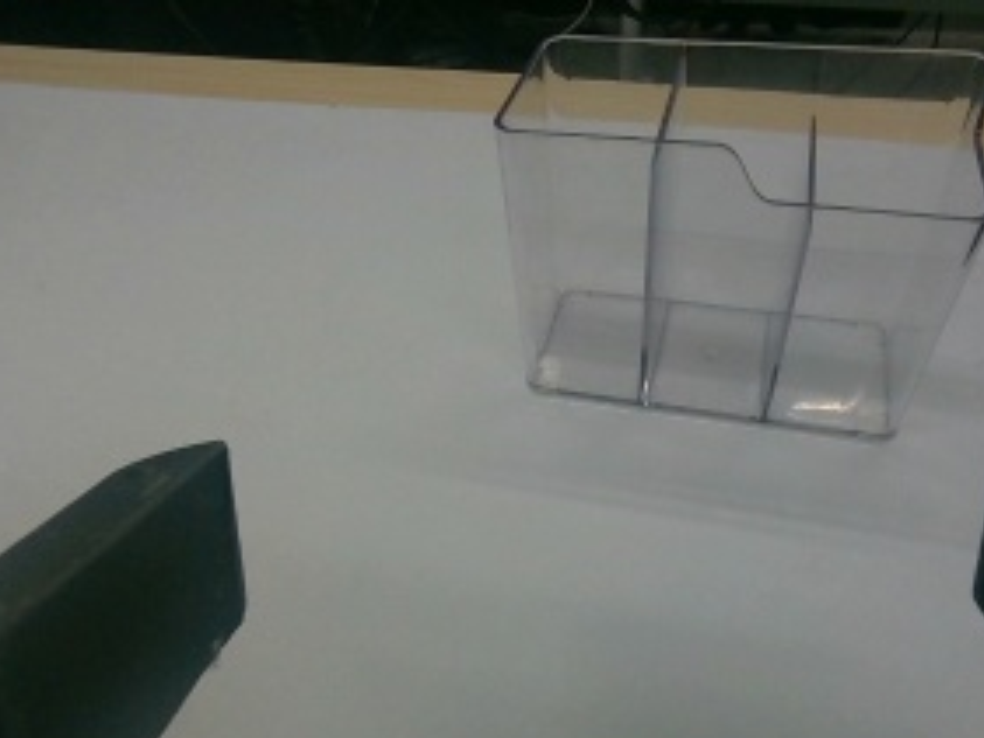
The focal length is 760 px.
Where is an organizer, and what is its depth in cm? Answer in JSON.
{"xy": [747, 225], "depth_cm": 20.1}
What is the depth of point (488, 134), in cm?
40.3
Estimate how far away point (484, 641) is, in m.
0.21
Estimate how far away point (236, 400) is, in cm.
28.3
